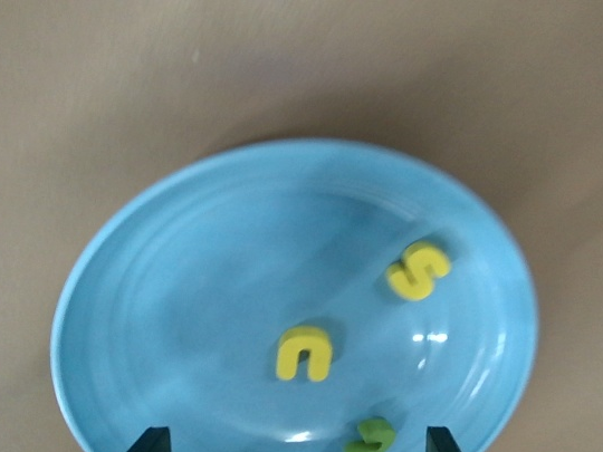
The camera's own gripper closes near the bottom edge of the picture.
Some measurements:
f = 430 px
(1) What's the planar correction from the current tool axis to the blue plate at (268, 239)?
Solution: 0.013 m left, then 0.075 m up
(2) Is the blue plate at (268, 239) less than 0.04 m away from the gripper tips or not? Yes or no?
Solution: no
